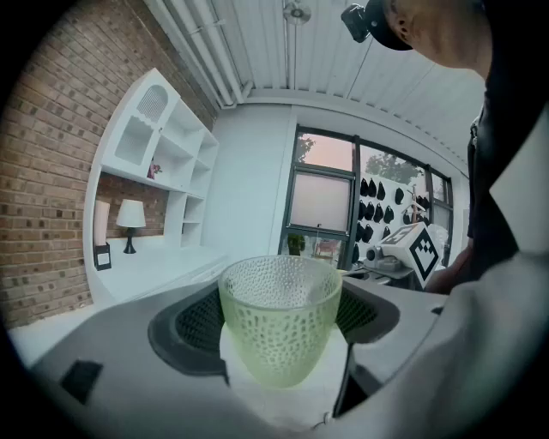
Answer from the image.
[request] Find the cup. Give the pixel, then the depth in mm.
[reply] (279, 322), 47 mm
